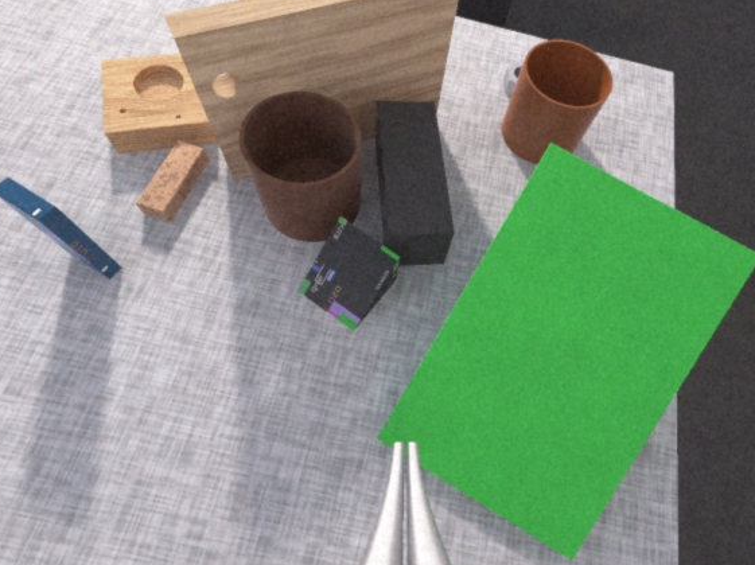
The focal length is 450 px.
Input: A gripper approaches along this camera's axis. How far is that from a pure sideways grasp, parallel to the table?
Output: 65°
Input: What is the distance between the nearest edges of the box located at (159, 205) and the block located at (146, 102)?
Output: 0.7cm
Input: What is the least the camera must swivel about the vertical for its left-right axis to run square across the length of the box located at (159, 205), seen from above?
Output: 16°
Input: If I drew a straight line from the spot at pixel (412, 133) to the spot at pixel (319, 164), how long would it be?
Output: 9.0cm
